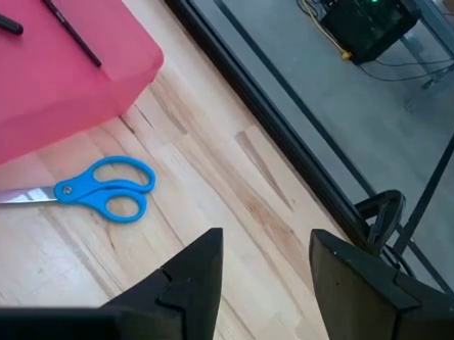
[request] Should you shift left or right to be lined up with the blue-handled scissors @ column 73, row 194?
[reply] Left
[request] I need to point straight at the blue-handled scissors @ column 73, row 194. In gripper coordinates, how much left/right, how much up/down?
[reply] Left 133 millimeters and down 38 millimeters
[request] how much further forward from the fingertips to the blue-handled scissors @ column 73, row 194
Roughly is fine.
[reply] ~133 millimeters
